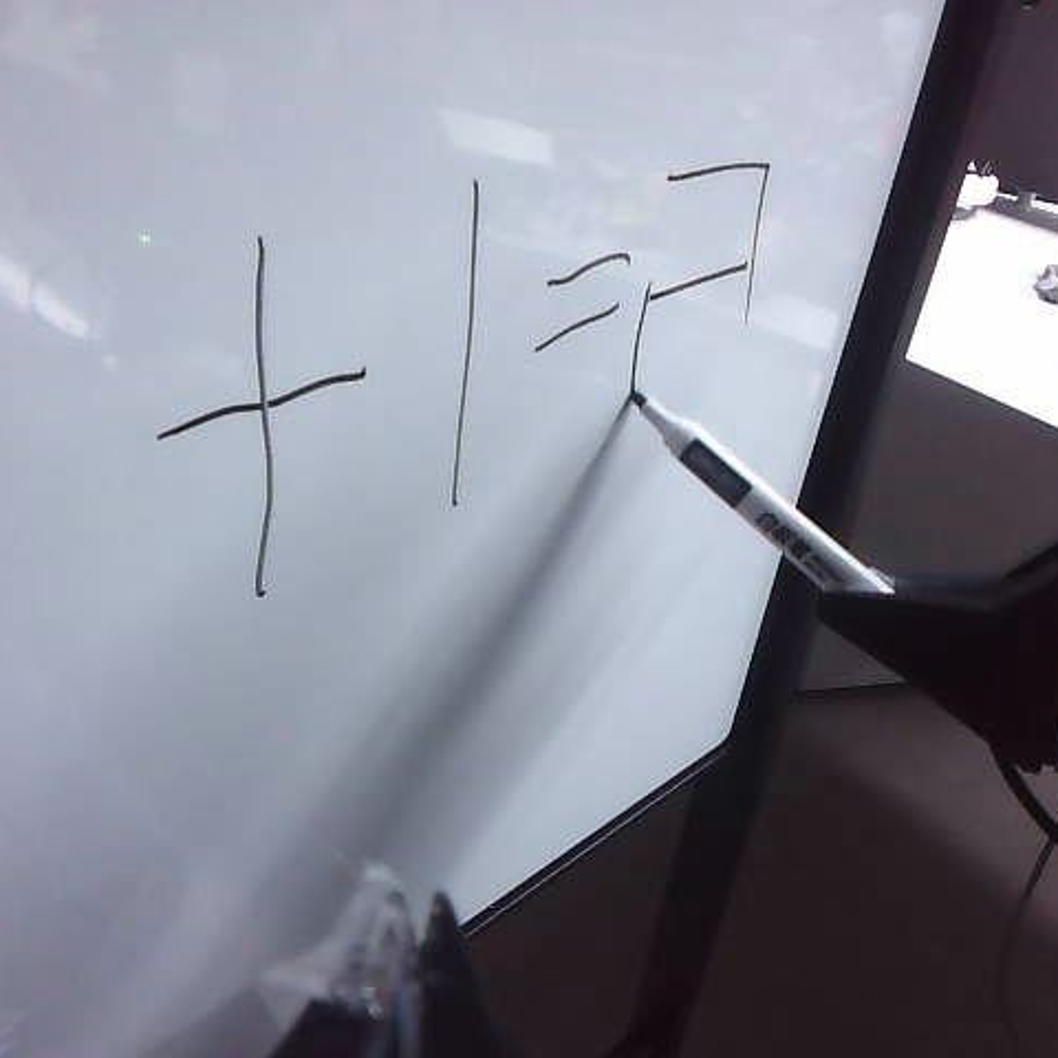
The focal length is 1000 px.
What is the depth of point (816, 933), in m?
1.317
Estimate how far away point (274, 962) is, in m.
0.398
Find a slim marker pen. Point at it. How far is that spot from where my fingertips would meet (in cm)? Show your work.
Where the fingertips would meet: at (410, 932), depth ≈ 9.5 cm
Slim marker pen: at (754, 503), depth ≈ 37.7 cm
Forward = object depth − fingertip depth = 37.7 − 9.5 = 28.2 cm
Right of the fingertips ≈ 10.2 cm
Down from the fingertips ≈ -4.8 cm
Straight-line distance = √(forward² + right² + down²) = √(28.2² + 10.2² + (-4.8)²) = 30.4 cm
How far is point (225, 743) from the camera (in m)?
0.321
